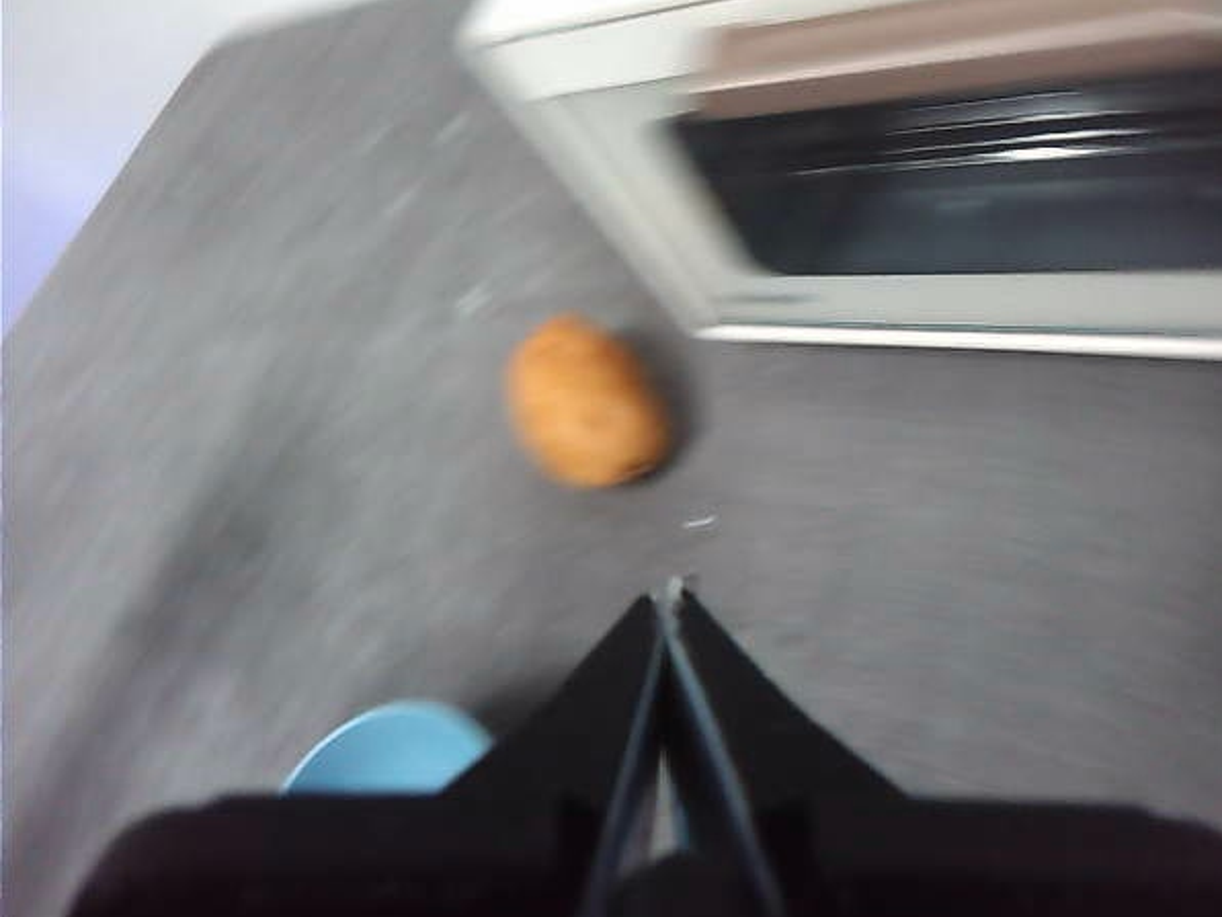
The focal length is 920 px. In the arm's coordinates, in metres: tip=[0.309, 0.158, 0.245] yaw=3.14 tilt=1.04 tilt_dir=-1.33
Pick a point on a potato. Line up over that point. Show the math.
Potato: pixel (589, 405)
Spot straight below the gripper: (922, 890)
Error right in the picture ≈ -0.106 m
Error up in the picture ≈ 0.188 m
Picture right, in the arm's axes = (cos(yaw), sin(yaw)) = (cos(3.14), sin(3.14)) = (-1.000, 0.002)
Picture up, in the arm's axes = (-sin(yaw), cos(yaw)) = (-0.002, -1.000)
Move = error right × picture right + error up × picture up = -0.106 × (-1.000, 0.002) + 0.188 × (-0.002, -1.000) = (0.106, -0.188) m
Goal = tip + move = (0.309, 0.158) + (0.106, -0.188) = (0.415, -0.030) m
Distance to move = √(0.106² + (-0.188)²) = 0.216 m
Lined up before the move (within 0.02 m)? 0.216 ≥ 0.02, so no
